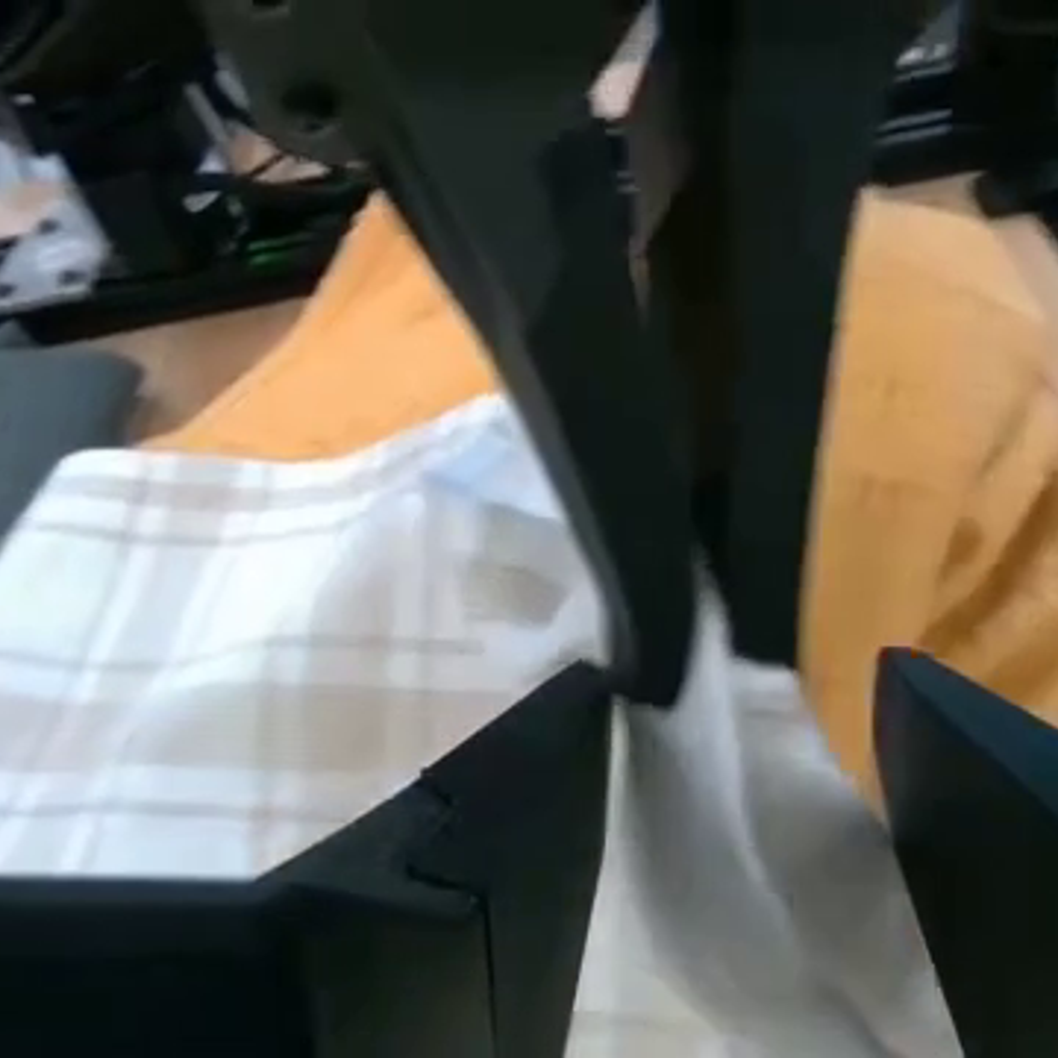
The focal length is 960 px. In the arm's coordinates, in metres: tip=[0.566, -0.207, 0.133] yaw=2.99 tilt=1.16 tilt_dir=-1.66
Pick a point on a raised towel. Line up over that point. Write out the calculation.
Raised towel: pixel (712, 794)
Where the gripper would land: (748, 705)
Offset right in the image: about -0.004 m
Offset up in the image: about -0.012 m
Image right, in the arm's axes = (cos(yaw), sin(yaw)) = (cos(2.99), sin(2.99)) = (-0.989, 0.151)
Image up, in the arm's axes = (-sin(yaw), cos(yaw)) = (-0.151, -0.989)
Move = offset right * image right + offset up * image up = -0.004 * (-0.989, 0.151) + (-0.012) * (-0.151, -0.989) = (0.006, 0.011) m
Goal = tip + move = (0.566, -0.207) + (0.006, 0.011) = (0.572, -0.196) m
Distance to move = sqrt(0.006^2 + 0.011^2) = 0.013 m
Lined up before the move (within 0.02 m)? 0.013 < 0.02, so yes
